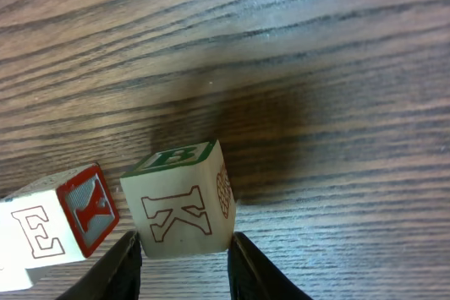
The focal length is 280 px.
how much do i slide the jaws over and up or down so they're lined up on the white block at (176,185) left 0.2 cm and up 2.6 cm
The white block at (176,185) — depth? 8.3 cm
